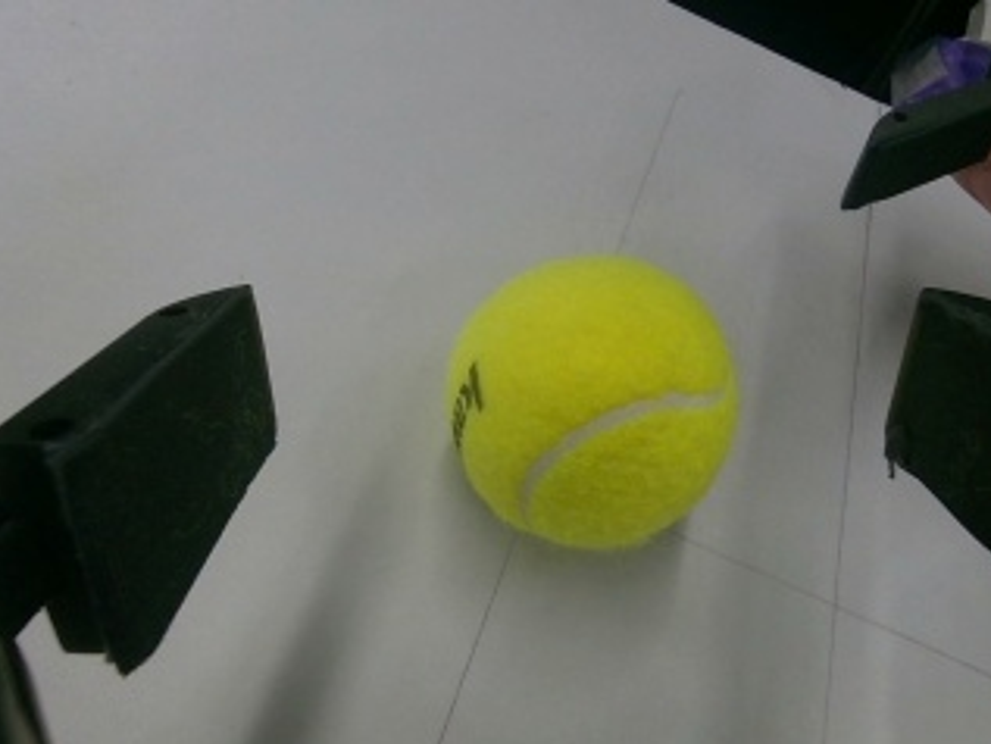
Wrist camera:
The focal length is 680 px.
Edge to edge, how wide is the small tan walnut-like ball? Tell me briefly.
The camera can't see the small tan walnut-like ball from here.
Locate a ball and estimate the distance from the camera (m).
<595, 404>, 0.129 meters
